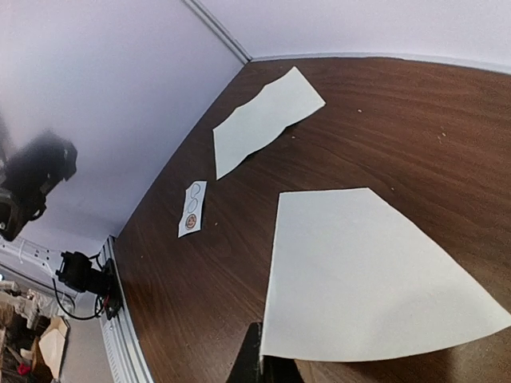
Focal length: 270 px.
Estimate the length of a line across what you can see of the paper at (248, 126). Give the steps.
True size ≈ 25.1 cm
Edges: (214, 151), (310, 84)
Apparent size = √((310 − 214)² + (151 − 84)²) = 117 px
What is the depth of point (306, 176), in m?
0.394
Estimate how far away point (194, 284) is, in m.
0.423
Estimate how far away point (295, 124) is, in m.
0.473
